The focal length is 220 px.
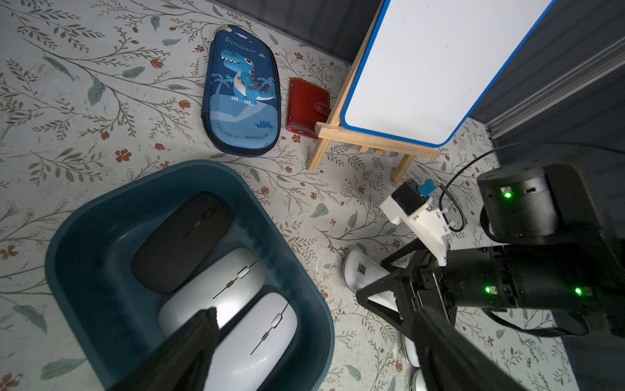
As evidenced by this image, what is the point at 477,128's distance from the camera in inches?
25.50

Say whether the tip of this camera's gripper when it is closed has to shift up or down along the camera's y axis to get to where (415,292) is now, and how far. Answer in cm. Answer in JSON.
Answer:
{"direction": "down", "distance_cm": 4.3}

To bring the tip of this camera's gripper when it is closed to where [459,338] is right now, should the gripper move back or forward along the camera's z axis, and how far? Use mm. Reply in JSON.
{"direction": "back", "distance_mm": 22}

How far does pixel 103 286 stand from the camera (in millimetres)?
203

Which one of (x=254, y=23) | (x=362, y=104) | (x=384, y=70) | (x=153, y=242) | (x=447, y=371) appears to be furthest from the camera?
(x=254, y=23)

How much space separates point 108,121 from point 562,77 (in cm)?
97.1

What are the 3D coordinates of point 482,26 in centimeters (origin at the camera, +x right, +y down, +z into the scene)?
(20.3, -18.8, 26.1)

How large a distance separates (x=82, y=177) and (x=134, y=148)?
0.06 meters

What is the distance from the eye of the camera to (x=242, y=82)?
323 millimetres

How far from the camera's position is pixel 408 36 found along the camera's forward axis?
0.821ft

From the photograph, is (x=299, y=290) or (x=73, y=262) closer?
(x=73, y=262)

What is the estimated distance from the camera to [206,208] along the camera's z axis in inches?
9.97

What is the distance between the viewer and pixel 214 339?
9.6 centimetres

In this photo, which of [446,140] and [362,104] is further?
[446,140]

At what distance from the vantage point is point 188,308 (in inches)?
8.43

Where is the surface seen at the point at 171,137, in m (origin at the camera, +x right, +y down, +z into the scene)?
(-0.189, -0.073, 0.295)

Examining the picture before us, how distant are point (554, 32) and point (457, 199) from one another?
401 mm

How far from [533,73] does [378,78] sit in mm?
589

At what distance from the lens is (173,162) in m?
0.28

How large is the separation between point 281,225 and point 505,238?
0.25 meters

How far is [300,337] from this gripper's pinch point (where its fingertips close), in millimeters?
199

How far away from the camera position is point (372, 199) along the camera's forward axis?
39.4 centimetres

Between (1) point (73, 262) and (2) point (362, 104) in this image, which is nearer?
(1) point (73, 262)

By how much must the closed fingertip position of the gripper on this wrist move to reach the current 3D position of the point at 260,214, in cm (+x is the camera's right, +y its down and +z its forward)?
(-5.7, -3.0, 14.6)

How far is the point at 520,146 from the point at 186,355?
0.90m

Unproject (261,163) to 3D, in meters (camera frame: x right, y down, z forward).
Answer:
(-0.077, -0.045, 0.333)

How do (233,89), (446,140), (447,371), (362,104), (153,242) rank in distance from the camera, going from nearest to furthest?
(447,371) < (153,242) < (362,104) < (233,89) < (446,140)
